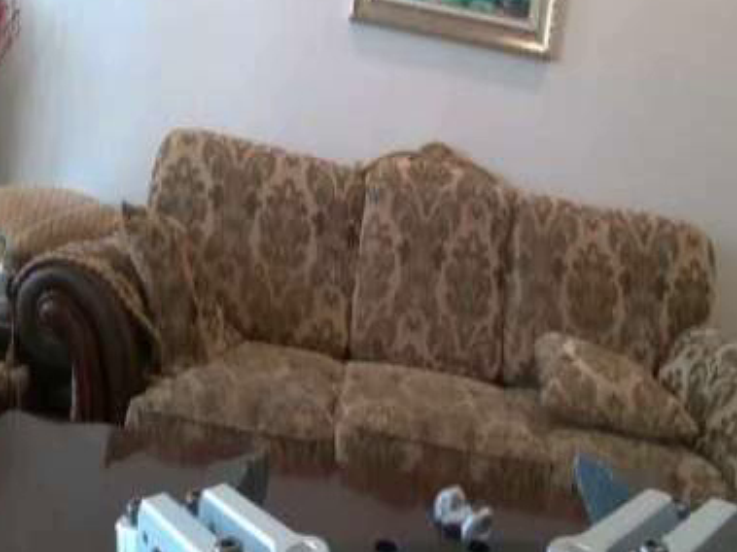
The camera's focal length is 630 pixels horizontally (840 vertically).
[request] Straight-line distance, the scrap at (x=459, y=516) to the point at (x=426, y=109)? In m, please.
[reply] 1.680 meters
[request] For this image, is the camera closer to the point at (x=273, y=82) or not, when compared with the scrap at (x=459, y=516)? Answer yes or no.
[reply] no
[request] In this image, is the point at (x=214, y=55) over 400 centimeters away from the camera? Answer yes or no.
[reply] no
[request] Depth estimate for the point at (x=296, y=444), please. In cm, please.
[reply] 161.5 centimeters
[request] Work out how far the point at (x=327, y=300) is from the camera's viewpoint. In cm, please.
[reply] 223.4 centimeters
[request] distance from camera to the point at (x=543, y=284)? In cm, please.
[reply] 224.3 centimeters
